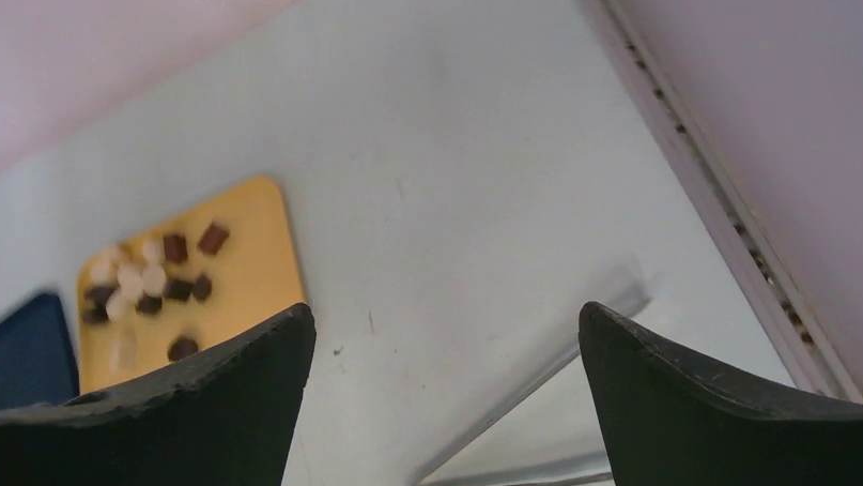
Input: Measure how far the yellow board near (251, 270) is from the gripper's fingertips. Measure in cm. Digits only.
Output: 42.8
